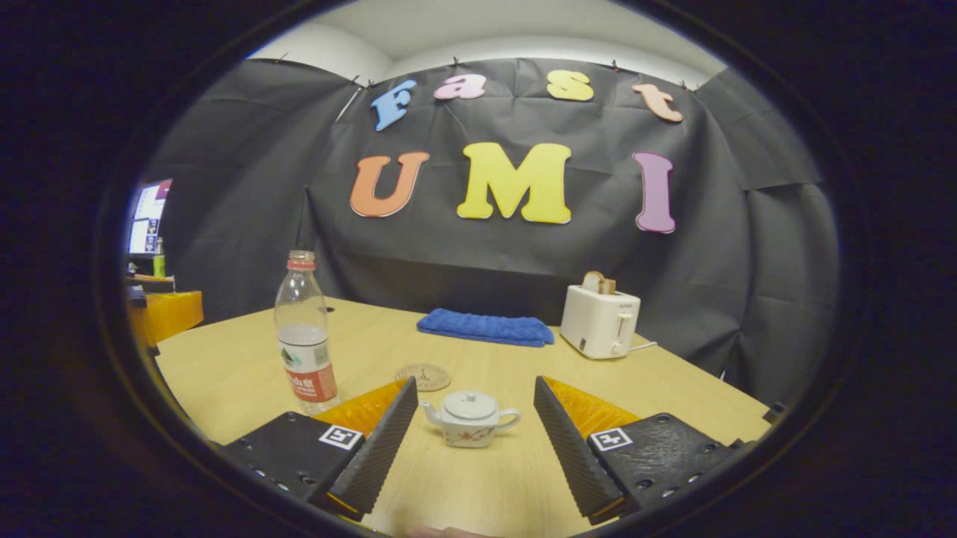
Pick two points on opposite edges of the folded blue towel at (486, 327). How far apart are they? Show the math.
Physical size ~ 36.8 cm
Edges: (419, 320), (553, 334)
Size in the image = sqrt((553 - 419)**2 + (334 - 320)**2) = 135 px
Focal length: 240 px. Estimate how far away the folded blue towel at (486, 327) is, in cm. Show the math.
Depth = focal length * physical size / size in the image = 240 * 36.8 / 135 = 65.4 cm
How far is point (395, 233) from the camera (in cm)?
79.7
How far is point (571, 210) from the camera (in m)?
0.67
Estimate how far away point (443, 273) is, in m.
0.77
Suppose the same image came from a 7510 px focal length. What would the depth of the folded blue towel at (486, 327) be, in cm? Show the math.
Depth = focal length * physical size / size in the image = 7510 * 36.8 / 135 = 2047.2 cm
